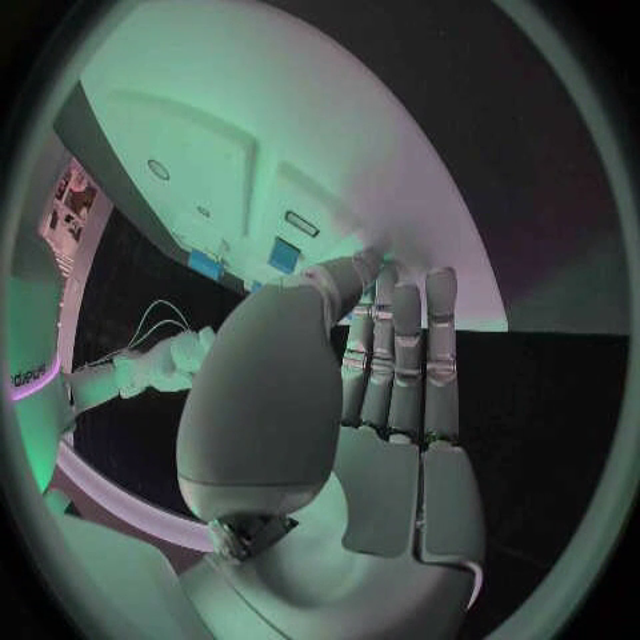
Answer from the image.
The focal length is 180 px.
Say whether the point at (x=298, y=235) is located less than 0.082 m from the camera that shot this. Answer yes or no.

No.

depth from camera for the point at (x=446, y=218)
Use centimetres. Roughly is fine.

8 cm.

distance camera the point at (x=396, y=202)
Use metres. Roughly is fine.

0.08 m.

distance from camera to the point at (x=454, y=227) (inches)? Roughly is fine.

3 in.

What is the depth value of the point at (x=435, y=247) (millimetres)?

96 mm.

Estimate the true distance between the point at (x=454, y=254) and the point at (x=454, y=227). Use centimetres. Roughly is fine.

2 cm.

